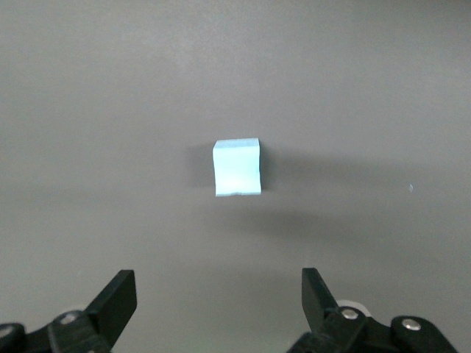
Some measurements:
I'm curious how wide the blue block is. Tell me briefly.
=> The span of the blue block from edge to edge is 0.062 m.
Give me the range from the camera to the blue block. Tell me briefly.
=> From where the picture was taken, the blue block is about 0.379 m away.
